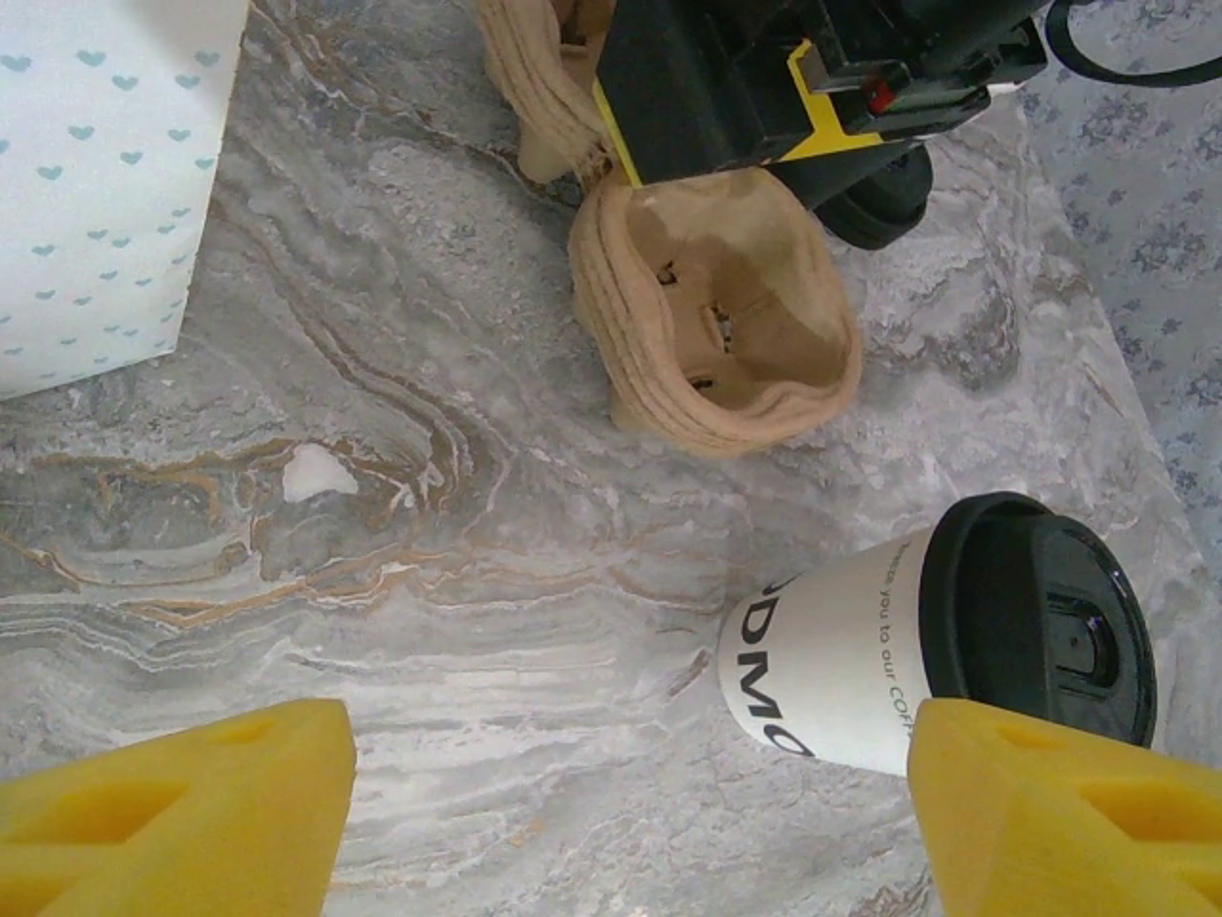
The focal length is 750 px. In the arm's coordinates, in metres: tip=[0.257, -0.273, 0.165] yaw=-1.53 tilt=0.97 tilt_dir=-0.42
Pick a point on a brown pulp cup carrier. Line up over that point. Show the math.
Brown pulp cup carrier: at (726, 316)
Spot straight below the gripper: (346, 751)
Error right in the picture ≈ 0.119 m
Error up in the picture ≈ 0.164 m
Picture right, in the arm's axes = (cos(yaw), sin(yaw)) = (cos(-1.53), sin(-1.53)) = (0.041, -0.999)
Picture up, in the arm's axes = (-sin(yaw), cos(yaw)) = (0.999, 0.041)
Move = error right · picture right + error up · picture up = 0.119 · (0.041, -0.999) + 0.164 · (0.999, 0.041) = (0.169, -0.112) m
Goal = tip + move = (0.257, -0.273) + (0.169, -0.112) = (0.426, -0.385) m
Distance to move = √(0.169² + (-0.112)²) = 0.203 m
Lined up before moving (within 0.02 m)? 0.203 ≥ 0.02, so no
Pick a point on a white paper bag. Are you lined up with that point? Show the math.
White paper bag: at (96, 172)
Spot straight below the gripper: (346, 751)
Error right in the picture ≈ -0.077 m
Error up in the picture ≈ 0.091 m
Picture right, in the arm's axes = (cos(yaw), sin(yaw)) = (cos(-1.53), sin(-1.53)) = (0.041, -0.999)
Picture up, in the arm's axes = (-sin(yaw), cos(yaw)) = (0.999, 0.041)
Move = error right · picture right + error up · picture up = -0.077 · (0.041, -0.999) + 0.091 · (0.999, 0.041) = (0.088, 0.081) m
Goal = tip + move = (0.257, -0.273) + (0.088, 0.081) = (0.345, -0.192) m
Distance to move = √(0.088² + 0.081²) = 0.120 m
Lined up (within 0.02 m)? 0.120 ≥ 0.02, so no
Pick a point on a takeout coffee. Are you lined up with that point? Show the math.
Takeout coffee: at (860, 650)
Spot straight below the gripper: (346, 751)
Error right in the picture ≈ 0.124 m
Error up in the picture ≈ 0.028 m
Picture right, in the arm's axes = (cos(yaw), sin(yaw)) = (cos(-1.53), sin(-1.53)) = (0.041, -0.999)
Picture up, in the arm's axes = (-sin(yaw), cos(yaw)) = (0.999, 0.041)
Move = error right · picture right + error up · picture up = 0.124 · (0.041, -0.999) + 0.028 · (0.999, 0.041) = (0.033, -0.123) m
Goal = tip + move = (0.257, -0.273) + (0.033, -0.123) = (0.290, -0.396) m
Distance to move = √(0.033² + (-0.123)²) = 0.127 m
Lined up (within 0.02 m)? 0.127 ≥ 0.02, so no
